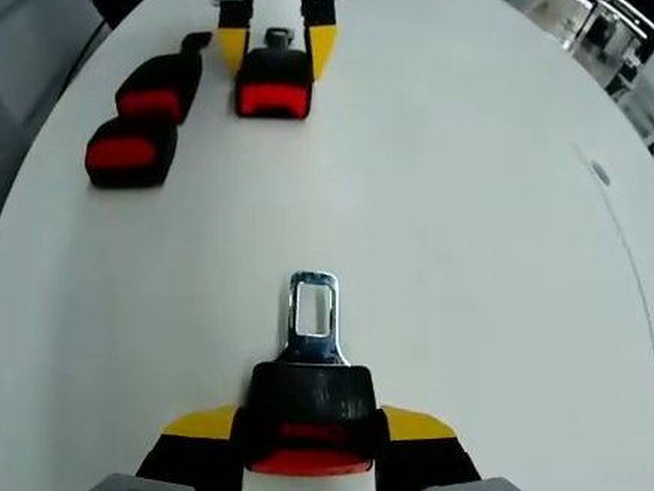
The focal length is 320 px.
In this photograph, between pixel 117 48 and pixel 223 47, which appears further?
pixel 117 48

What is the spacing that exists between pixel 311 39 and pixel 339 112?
0.063m

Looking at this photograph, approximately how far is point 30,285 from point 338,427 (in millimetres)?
185

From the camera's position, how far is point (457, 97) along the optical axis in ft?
0.934

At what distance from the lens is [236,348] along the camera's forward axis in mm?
139

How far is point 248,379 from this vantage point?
133 millimetres

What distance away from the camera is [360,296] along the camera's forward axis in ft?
0.536

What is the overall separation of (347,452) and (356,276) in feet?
0.296

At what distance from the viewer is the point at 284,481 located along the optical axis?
0.372 feet

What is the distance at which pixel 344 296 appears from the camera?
0.530 ft

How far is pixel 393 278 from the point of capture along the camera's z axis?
172mm

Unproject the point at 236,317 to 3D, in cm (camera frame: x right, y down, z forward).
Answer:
(-4.3, 3.5, 14.6)

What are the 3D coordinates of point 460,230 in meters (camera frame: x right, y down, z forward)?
(0.089, -0.010, 0.198)

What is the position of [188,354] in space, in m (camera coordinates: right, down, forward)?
(-0.064, 0.051, 0.133)

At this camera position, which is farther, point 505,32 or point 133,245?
point 505,32

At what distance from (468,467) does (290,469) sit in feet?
0.223

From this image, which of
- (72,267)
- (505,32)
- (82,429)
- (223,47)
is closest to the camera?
(82,429)

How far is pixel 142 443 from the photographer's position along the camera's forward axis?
0.107 m

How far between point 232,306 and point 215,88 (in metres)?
0.179

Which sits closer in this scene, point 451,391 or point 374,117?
point 451,391

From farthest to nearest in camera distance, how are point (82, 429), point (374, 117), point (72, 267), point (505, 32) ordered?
point (505, 32), point (374, 117), point (72, 267), point (82, 429)

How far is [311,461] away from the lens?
0.100m

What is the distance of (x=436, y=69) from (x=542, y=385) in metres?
0.326
